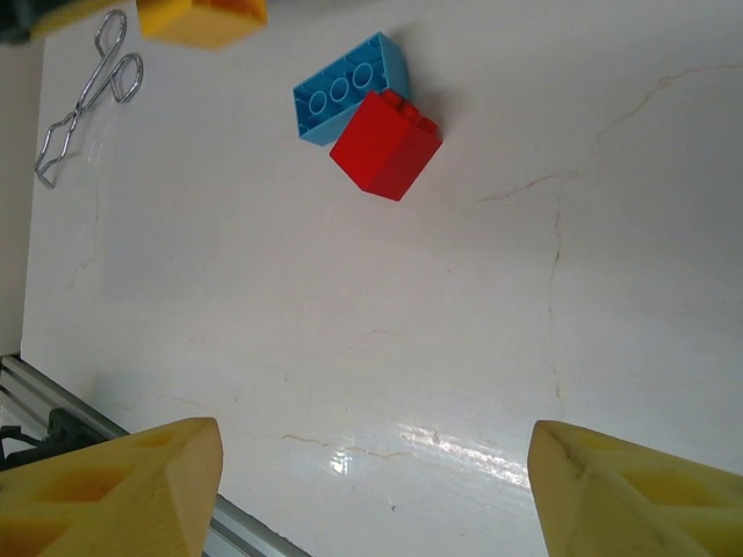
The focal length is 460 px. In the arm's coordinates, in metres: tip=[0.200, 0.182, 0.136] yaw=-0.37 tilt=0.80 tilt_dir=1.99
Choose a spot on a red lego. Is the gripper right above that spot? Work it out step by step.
Red lego: at (386, 145)
Going straight down, the gripper lands at: (549, 372)
Gap right in the image ≈ -0.061 m
Gap up in the image ≈ 0.102 m
Image right, in the arm's axes = (cos(yaw), sin(yaw)) = (cos(-0.37), sin(-0.37)) = (0.932, -0.362)
Image up, in the arm's axes = (-sin(yaw), cos(yaw)) = (0.362, 0.932)
Move = gap right · image right + gap up · image up = -0.061 · (0.932, -0.362) + 0.102 · (0.362, 0.932) = (-0.020, 0.117) m
New position = tip + move = (0.200, 0.182) + (-0.020, 0.117) = (0.180, 0.299) m
Length of the move = √((-0.020)² + 0.117²) = 0.119 m
Lined up (within 0.02 m)? 0.119 ≥ 0.02, so no
